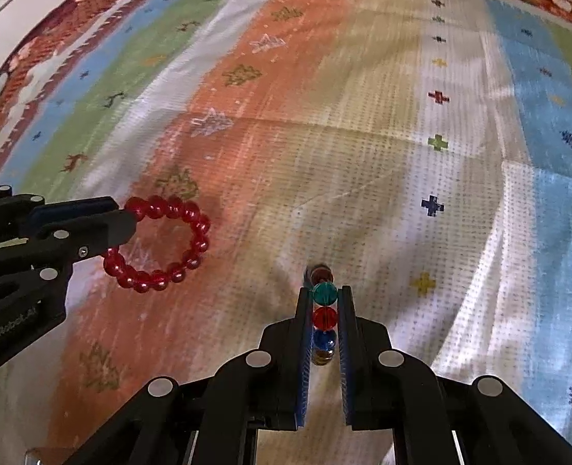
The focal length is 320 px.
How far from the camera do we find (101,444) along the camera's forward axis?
0.164 ft

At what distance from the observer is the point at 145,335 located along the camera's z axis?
19.1 centimetres

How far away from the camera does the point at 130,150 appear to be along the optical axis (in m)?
0.26

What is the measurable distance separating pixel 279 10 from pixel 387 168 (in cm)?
29.3

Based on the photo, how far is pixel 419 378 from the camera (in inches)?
2.66

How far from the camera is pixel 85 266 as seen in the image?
8.58 inches

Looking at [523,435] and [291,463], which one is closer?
[523,435]

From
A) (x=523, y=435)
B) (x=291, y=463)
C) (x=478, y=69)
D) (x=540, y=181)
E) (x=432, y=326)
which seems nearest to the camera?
(x=523, y=435)

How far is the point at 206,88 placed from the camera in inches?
11.34

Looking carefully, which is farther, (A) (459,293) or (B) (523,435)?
(A) (459,293)

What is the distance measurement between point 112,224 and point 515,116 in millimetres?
321

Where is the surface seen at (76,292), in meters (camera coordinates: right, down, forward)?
(-0.169, 0.048, 0.209)

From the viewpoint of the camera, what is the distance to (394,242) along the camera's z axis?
19.3 cm

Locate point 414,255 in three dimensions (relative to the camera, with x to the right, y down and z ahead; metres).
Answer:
(0.080, 0.015, 0.187)

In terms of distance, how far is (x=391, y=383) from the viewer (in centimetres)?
7.0

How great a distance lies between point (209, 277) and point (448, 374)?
16.0cm

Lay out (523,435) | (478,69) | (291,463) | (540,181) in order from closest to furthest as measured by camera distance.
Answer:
(523,435), (291,463), (540,181), (478,69)

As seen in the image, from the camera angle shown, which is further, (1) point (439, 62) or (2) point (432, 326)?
(1) point (439, 62)

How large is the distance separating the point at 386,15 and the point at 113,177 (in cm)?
36.0

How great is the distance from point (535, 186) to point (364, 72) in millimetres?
185

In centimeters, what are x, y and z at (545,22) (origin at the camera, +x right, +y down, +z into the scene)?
(42.1, -35.8, 30.5)

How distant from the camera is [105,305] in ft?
0.67

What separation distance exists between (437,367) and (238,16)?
444 millimetres
